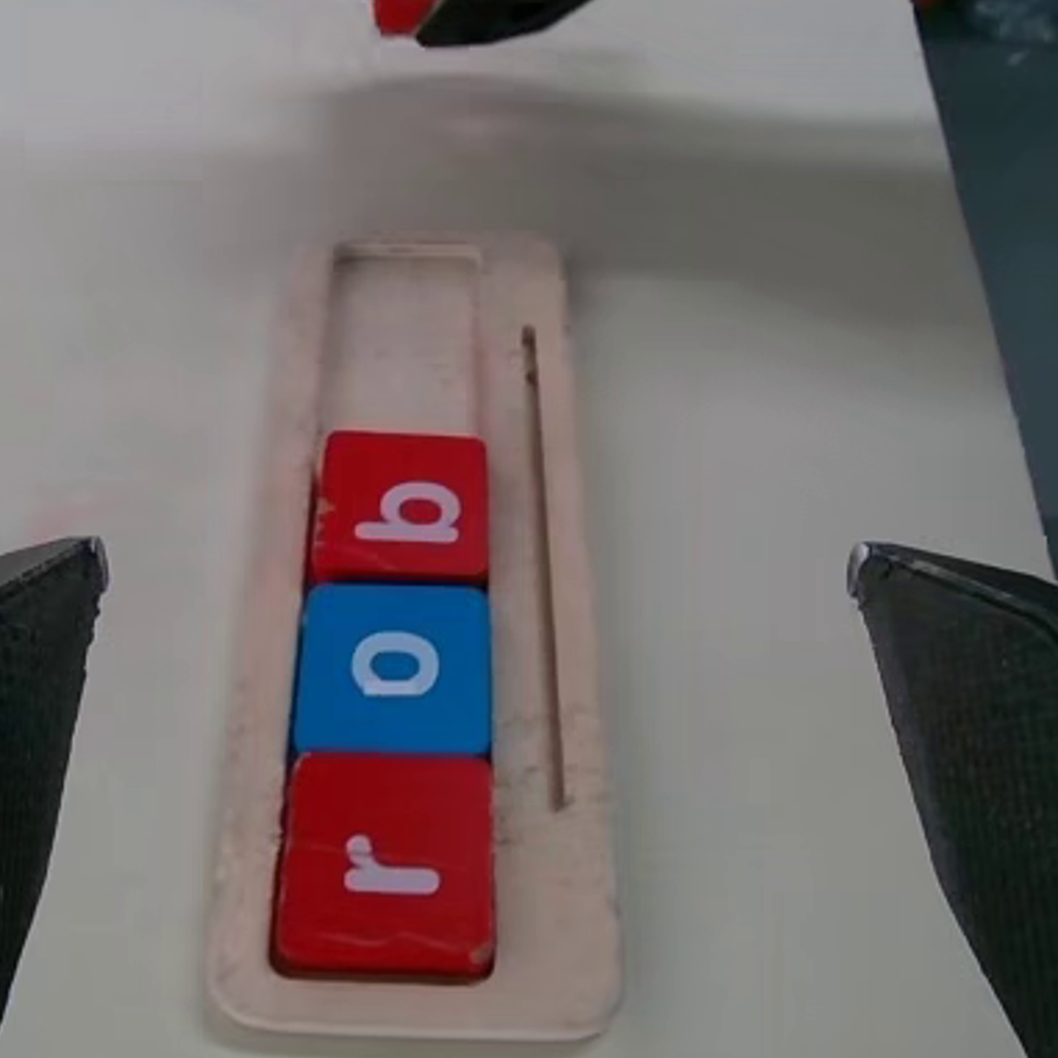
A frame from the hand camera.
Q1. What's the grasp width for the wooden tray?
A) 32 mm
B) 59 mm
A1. B

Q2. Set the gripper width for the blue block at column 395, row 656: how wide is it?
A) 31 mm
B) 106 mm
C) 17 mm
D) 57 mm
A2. A

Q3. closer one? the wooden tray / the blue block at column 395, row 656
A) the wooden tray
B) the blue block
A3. B

